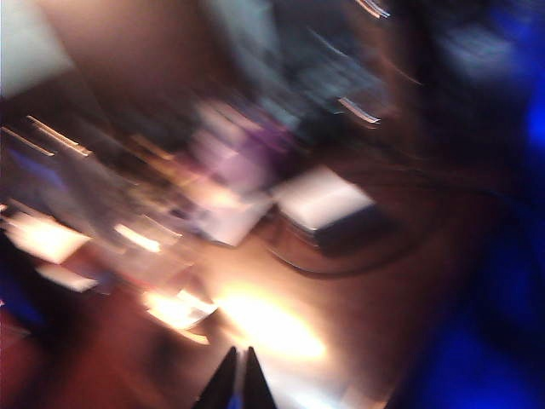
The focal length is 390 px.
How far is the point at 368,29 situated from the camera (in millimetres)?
439

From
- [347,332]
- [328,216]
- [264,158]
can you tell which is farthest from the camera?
[264,158]

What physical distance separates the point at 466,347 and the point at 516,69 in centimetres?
36.0

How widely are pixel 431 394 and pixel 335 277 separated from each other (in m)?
0.138

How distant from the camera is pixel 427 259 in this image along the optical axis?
0.336m

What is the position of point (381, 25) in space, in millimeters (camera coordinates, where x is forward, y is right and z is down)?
(424, 114, -194)

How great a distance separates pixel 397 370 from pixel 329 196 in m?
0.231

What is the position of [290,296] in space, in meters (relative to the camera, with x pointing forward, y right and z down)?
(0.371, 0.013, 0.089)

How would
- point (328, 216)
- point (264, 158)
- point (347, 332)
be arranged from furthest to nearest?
point (264, 158), point (328, 216), point (347, 332)

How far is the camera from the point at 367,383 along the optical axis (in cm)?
25.8

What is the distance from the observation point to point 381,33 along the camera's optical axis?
43.0 centimetres

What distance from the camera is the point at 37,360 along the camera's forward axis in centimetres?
47.7

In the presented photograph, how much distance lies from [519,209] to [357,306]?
0.178 m

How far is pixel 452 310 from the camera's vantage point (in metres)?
0.282

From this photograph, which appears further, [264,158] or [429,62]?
[264,158]

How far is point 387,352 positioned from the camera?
272mm

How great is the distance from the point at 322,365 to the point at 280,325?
6.4 centimetres

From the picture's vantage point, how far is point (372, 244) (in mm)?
388

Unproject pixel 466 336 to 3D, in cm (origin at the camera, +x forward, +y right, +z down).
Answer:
(27.9, 13.5, 9.6)

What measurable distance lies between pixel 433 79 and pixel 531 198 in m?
0.161

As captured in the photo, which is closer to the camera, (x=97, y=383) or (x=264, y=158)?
(x=97, y=383)

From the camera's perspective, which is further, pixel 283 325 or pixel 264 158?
pixel 264 158

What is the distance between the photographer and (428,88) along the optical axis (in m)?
0.434
